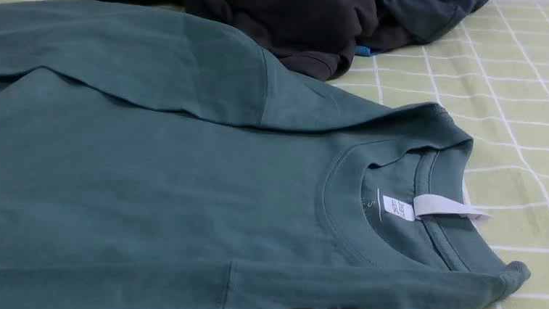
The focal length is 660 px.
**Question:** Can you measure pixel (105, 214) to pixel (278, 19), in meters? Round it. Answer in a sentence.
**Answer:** The distance separating pixel (105, 214) and pixel (278, 19) is roughly 0.27 meters.

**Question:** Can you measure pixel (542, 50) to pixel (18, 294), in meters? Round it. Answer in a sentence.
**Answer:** The distance separating pixel (542, 50) and pixel (18, 294) is roughly 0.52 meters.

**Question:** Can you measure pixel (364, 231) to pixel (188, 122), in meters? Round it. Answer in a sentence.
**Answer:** The distance separating pixel (364, 231) and pixel (188, 122) is roughly 0.17 meters.

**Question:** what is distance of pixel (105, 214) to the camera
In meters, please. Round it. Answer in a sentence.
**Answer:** Pixel (105, 214) appears at a camera distance of 0.39 meters.

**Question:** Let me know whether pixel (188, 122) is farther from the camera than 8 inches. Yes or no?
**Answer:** yes

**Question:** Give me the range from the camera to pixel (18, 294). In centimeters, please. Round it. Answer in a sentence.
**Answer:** Pixel (18, 294) appears at a camera distance of 33 centimeters.

